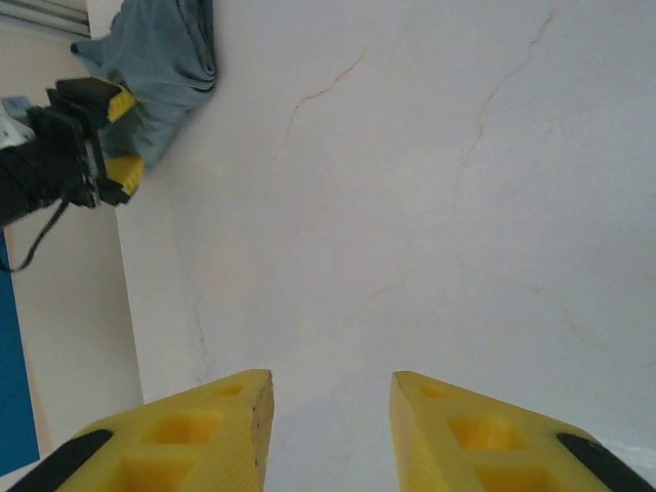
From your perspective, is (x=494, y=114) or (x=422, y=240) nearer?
(x=494, y=114)

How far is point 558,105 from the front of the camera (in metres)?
0.210

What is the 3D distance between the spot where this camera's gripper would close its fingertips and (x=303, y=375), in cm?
28.2

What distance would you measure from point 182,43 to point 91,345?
475 mm

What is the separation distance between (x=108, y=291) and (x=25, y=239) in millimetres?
136

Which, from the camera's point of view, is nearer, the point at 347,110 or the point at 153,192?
the point at 347,110

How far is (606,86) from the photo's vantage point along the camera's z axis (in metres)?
0.196

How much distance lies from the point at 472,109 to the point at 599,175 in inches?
3.10

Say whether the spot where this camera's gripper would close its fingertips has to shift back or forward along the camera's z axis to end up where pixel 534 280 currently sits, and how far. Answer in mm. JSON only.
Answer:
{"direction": "forward", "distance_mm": 132}

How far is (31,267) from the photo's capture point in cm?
57.0

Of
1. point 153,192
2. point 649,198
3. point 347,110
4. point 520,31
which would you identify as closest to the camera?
point 649,198

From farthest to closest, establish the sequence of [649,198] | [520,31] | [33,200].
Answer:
[33,200] → [520,31] → [649,198]

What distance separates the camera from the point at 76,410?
593 millimetres

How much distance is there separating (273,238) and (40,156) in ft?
0.699

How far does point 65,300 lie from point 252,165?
1.373 feet

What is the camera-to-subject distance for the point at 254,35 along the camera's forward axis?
35.8cm

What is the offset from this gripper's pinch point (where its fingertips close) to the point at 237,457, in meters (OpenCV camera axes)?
(-0.015, 0.000, -0.031)

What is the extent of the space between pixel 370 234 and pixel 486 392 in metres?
0.130

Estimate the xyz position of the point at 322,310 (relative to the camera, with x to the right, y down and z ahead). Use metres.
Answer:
(-0.003, 0.054, 0.338)

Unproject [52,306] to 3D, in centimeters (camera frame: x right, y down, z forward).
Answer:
(-40.0, 8.9, 58.3)

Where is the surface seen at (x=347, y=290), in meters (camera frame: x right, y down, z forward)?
(0.017, 0.035, 0.317)

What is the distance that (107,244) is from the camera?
644mm

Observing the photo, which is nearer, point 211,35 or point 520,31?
point 520,31

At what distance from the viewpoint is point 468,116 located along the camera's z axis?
0.792 feet

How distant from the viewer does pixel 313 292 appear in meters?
0.343

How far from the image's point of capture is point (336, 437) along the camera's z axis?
0.343 metres

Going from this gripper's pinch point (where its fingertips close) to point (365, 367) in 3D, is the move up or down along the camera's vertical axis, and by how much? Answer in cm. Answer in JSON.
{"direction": "down", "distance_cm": 6.1}
